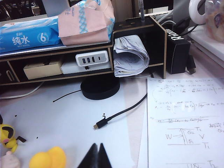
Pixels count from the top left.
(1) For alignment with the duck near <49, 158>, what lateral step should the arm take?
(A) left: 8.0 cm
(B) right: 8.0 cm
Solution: A
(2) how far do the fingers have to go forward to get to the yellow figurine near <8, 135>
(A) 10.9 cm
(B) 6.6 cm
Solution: A
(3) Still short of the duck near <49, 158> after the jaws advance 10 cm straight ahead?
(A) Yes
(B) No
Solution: B
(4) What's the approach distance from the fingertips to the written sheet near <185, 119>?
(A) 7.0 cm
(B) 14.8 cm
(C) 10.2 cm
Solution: B
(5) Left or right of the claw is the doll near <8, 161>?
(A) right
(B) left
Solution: B
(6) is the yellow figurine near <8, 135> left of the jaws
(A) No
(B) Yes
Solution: B
